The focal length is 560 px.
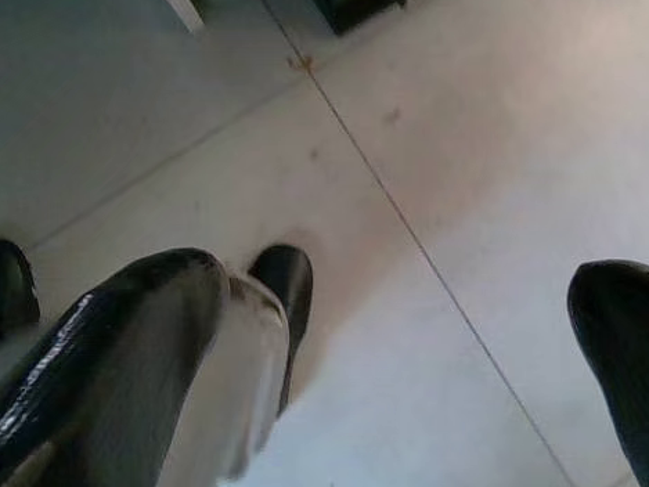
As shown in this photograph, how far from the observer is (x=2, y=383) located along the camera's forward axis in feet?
0.214

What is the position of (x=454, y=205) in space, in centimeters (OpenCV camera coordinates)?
(14.2, -4.1, 60.5)

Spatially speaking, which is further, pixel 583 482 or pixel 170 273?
pixel 583 482

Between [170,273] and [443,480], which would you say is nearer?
[170,273]

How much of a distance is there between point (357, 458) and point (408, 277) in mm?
204

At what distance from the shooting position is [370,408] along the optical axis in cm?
61.6

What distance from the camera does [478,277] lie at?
23.99 inches

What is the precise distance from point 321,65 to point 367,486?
1.500ft

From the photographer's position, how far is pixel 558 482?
0.622 metres

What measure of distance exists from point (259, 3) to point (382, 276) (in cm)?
31.9

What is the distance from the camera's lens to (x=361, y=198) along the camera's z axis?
605 millimetres

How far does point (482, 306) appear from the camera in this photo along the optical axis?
0.611 m

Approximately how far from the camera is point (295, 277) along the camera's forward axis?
0.593 m

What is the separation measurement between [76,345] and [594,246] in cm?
63.1

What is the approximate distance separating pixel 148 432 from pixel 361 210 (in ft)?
1.753

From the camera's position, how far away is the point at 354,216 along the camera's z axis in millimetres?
605

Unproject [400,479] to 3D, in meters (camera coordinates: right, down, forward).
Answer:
(0.083, 0.257, 0.620)

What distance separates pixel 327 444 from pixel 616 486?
0.326 m

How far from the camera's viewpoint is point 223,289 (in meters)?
0.110

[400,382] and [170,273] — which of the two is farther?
[400,382]

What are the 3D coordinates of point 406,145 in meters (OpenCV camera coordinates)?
(0.089, -0.106, 0.601)
